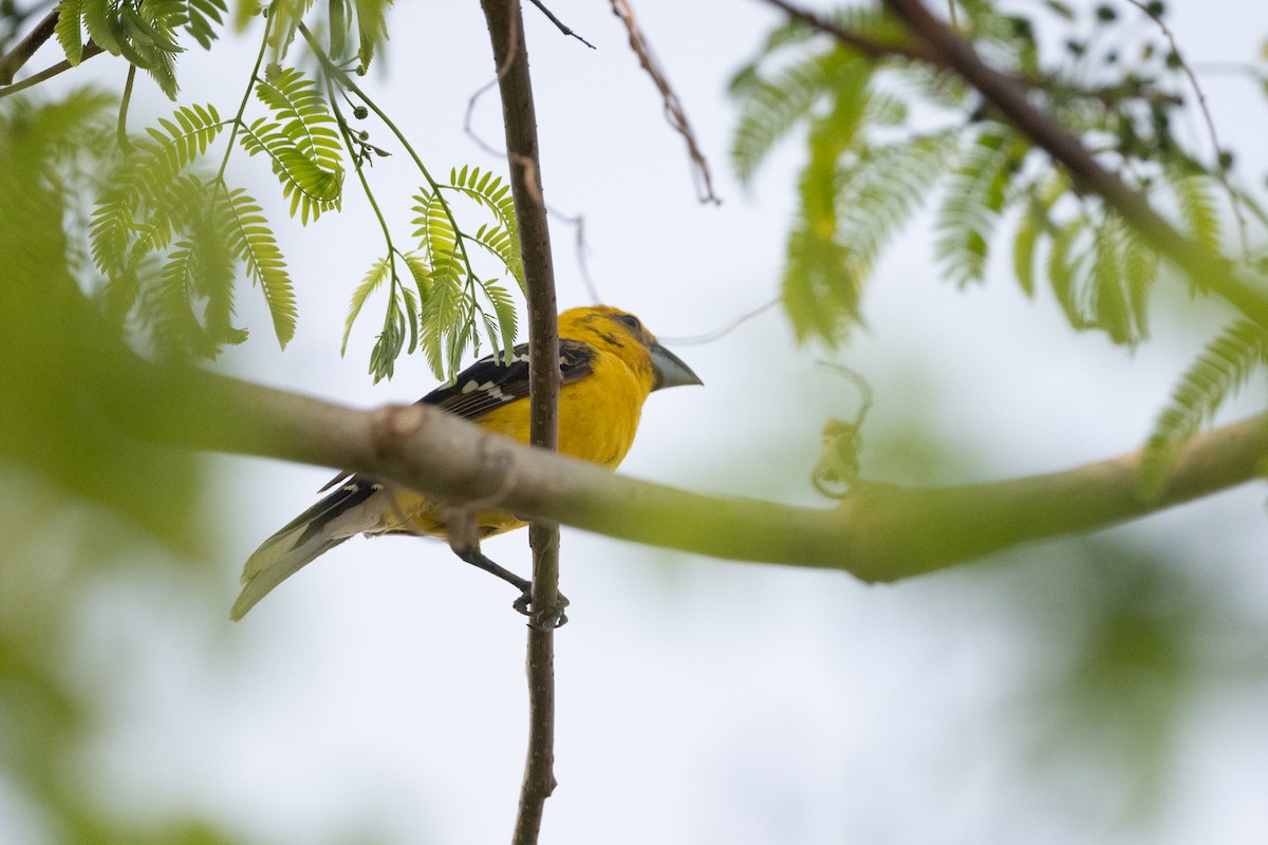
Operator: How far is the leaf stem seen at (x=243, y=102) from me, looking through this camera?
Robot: It's 59.5 centimetres away.
